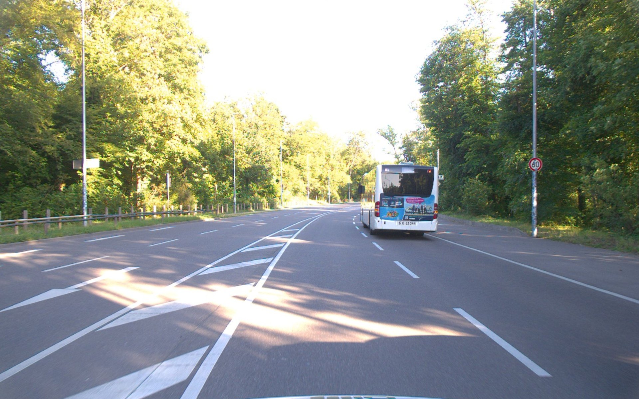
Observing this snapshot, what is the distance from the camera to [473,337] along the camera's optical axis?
631cm

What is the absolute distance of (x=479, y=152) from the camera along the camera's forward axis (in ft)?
148

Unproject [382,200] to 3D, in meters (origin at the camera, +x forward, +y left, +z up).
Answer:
(20.65, -2.22, -0.17)

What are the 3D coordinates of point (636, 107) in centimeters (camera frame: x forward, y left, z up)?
(1890, -1095, 297)

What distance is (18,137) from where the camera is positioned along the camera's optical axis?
24.5m

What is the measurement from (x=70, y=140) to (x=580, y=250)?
2544 cm

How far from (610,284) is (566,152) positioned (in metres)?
19.4

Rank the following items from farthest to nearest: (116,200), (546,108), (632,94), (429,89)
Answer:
1. (429,89)
2. (116,200)
3. (546,108)
4. (632,94)

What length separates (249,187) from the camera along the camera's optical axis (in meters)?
72.7

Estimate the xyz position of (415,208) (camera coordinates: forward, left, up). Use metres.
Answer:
(20.66, -3.48, -0.44)

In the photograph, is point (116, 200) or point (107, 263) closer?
point (107, 263)

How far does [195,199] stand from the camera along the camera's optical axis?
4656 cm

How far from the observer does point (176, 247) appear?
57.6ft

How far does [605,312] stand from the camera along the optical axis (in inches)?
309

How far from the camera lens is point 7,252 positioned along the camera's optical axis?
16.3m

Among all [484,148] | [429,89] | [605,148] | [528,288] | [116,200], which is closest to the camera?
[528,288]

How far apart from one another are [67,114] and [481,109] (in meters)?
30.6

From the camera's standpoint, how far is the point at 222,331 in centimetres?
639

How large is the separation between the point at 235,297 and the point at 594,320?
17.2 feet

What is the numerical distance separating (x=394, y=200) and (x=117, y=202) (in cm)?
2012

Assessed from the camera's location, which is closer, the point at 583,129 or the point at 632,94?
the point at 632,94

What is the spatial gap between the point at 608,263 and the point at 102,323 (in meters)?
12.9

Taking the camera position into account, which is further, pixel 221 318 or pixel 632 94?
pixel 632 94
